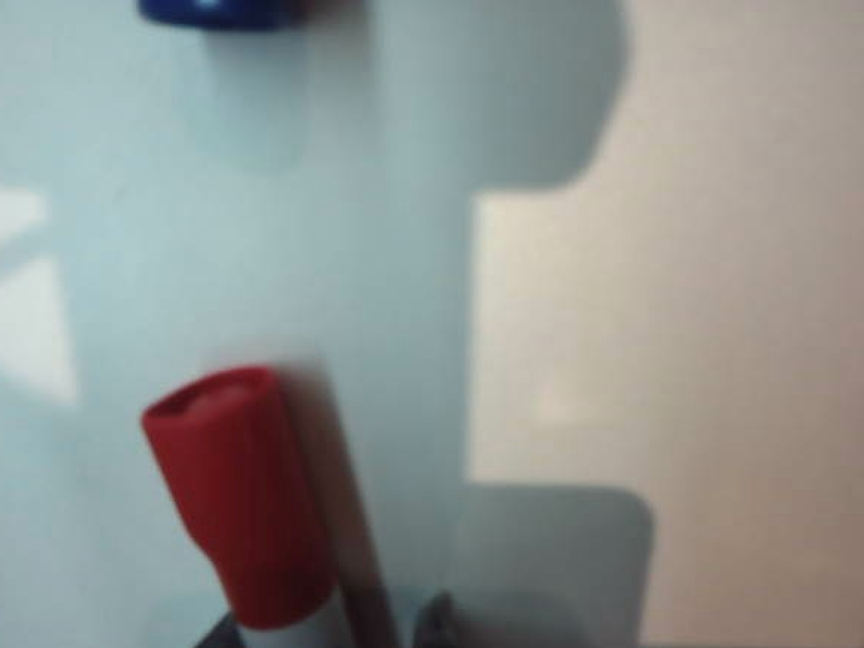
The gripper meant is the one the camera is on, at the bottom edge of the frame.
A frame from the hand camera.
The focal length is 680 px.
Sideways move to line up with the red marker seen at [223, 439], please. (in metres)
left by 0.010 m
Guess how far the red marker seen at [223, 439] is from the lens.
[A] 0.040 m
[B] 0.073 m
[B] 0.073 m
